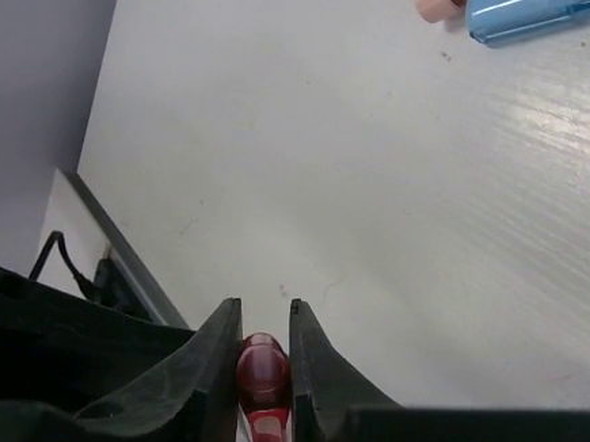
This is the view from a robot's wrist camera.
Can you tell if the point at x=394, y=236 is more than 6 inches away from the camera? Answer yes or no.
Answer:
Yes.
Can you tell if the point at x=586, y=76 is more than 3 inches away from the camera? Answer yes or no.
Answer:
Yes.
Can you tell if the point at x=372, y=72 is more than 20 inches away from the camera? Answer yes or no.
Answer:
No.
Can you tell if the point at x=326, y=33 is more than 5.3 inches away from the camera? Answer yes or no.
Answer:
Yes.
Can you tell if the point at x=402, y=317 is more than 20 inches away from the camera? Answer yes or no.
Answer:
No.
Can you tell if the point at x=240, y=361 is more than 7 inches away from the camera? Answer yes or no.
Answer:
No.
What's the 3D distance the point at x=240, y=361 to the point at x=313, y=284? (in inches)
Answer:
7 inches.
